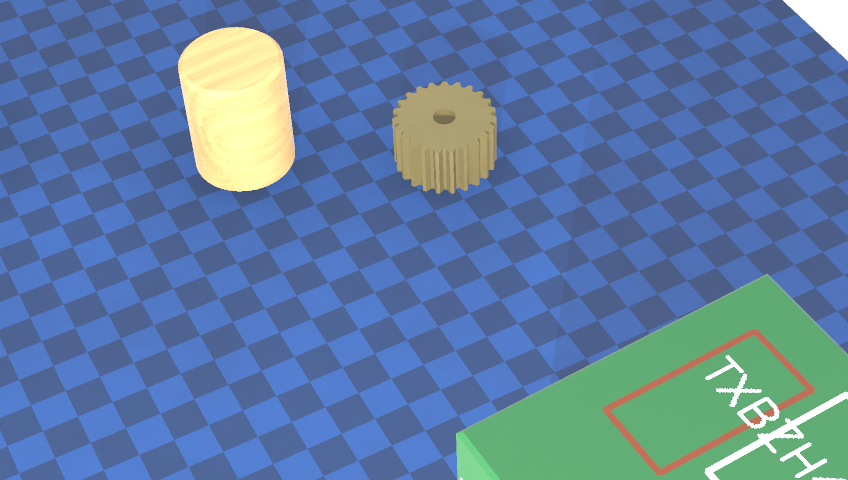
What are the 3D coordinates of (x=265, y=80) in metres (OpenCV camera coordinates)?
(-0.052, -0.053, 0.557)

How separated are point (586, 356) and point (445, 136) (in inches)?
3.71

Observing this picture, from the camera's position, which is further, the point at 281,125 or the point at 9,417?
the point at 281,125

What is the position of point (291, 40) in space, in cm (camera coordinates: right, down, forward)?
(-5.1, -7.6, 64.2)

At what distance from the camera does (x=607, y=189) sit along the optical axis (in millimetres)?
583

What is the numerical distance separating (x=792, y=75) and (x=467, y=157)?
132 millimetres

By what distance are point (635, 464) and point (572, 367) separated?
0.914 ft

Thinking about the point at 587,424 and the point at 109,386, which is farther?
the point at 109,386

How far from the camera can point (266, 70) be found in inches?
22.05

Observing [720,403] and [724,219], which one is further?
[724,219]

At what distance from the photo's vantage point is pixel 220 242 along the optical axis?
57.2 cm

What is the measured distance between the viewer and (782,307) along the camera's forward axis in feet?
0.893

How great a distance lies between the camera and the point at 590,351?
53.5 cm

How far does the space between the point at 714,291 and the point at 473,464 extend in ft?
1.004

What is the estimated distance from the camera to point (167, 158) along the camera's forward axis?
60.1 cm

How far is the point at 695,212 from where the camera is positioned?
0.574 metres

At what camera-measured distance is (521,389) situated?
52.6 centimetres
